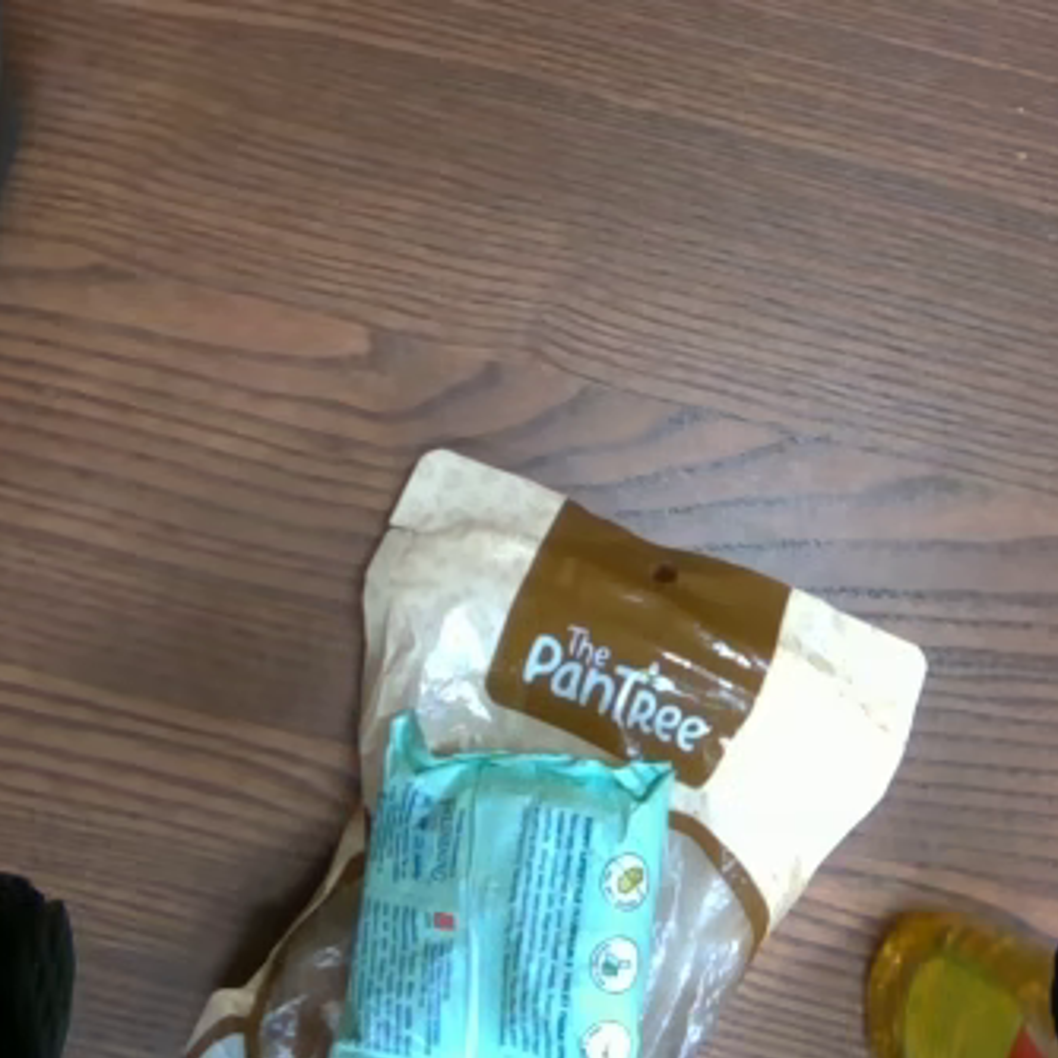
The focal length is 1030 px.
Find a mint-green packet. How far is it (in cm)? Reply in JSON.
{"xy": [489, 1034], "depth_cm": 24.5}
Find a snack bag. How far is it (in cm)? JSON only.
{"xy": [565, 638], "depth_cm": 27.1}
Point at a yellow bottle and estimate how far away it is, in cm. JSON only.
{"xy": [961, 1024], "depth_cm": 25.3}
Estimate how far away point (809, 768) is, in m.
0.28
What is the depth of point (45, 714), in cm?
29.6
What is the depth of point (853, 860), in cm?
30.9
